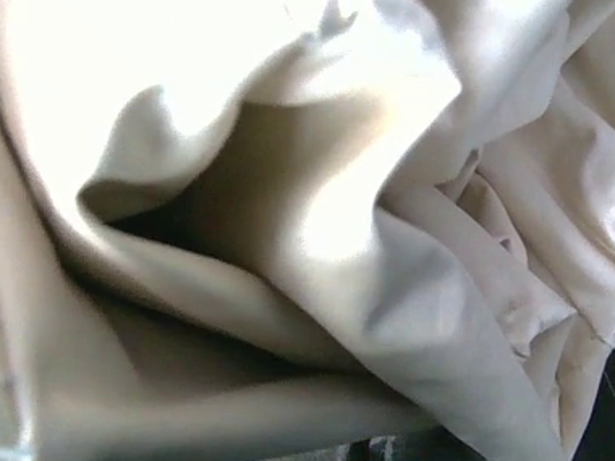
Estimate the distance that separates the surface at x=607, y=282 and the surface at x=285, y=15. No need to be exact.

Approximately 62 millimetres.

The surface at x=285, y=15 or the surface at x=523, y=431: which one is farther away from the camera?

That would be the surface at x=523, y=431.

Identify the one closer to the camera: the surface at x=251, y=173 or the surface at x=607, y=282.

Looks like the surface at x=251, y=173.

